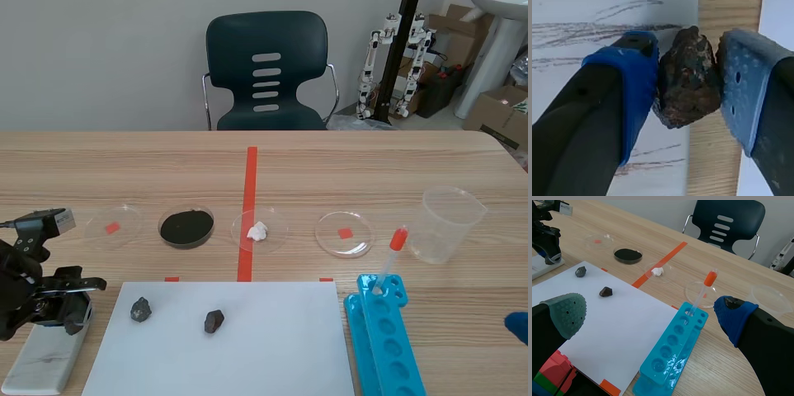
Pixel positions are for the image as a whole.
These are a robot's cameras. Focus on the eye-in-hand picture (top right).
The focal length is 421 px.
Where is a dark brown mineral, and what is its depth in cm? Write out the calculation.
Pixel: (687, 77)
Edge pixels: (658, 77), (718, 77)
Span in the image = 718 - 658 = 60 px
Real span: about 1.9 cm
Depth = focal length * real span / span in the image = 421 * 1.9 / 60 = 13.3 cm
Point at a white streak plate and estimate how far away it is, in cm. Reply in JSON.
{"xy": [535, 51], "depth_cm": 11.5}
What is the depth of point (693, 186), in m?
0.172
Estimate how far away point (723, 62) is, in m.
0.131
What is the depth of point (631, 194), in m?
0.147
